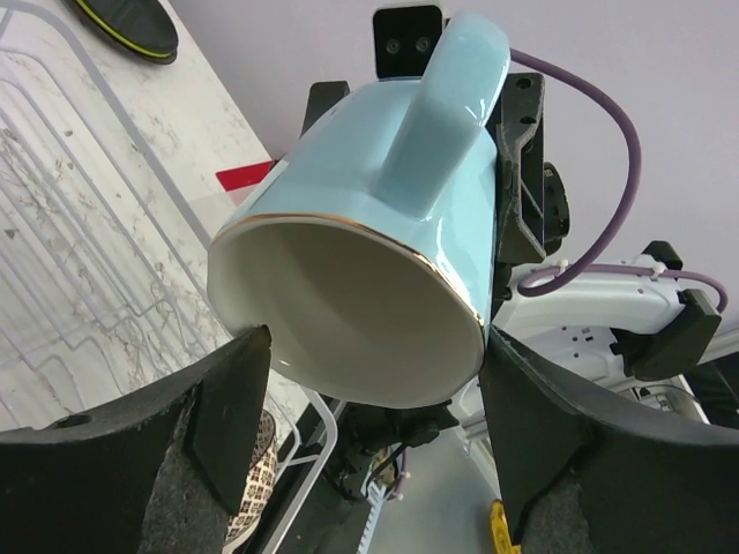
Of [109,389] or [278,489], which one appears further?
[278,489]

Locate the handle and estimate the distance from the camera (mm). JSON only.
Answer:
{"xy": [433, 127], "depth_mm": 93}

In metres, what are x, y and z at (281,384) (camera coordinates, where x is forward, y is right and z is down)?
(0.526, -0.110, 0.124)

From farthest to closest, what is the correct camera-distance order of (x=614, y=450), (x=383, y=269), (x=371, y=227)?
(x=383, y=269)
(x=371, y=227)
(x=614, y=450)

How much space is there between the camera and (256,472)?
10.76 inches

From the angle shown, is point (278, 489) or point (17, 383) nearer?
point (17, 383)

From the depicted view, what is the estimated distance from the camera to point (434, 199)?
10.4 centimetres

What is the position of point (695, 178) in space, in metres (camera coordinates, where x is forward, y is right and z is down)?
(0.682, 0.487, -0.153)

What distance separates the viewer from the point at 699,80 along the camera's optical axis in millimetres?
635

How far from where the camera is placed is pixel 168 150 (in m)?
0.549

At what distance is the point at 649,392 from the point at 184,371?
1.134m

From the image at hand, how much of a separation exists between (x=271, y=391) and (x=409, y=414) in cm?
16.1

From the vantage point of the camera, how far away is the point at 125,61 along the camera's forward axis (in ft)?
1.824

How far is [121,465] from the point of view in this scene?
0.209ft

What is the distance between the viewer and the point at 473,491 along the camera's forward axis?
2.723ft

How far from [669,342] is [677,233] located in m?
0.385

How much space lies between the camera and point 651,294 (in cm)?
39.8

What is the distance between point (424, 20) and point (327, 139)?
6.82 inches
